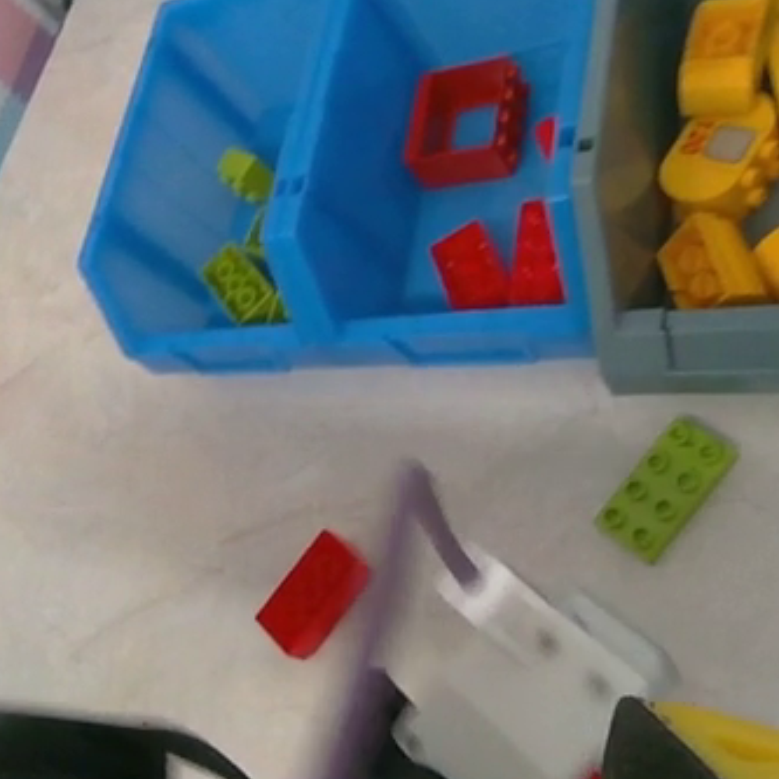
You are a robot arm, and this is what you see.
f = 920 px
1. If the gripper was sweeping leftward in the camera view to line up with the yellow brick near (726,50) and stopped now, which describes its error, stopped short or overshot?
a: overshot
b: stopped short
a
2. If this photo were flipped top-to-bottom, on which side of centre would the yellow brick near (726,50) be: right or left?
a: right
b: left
a
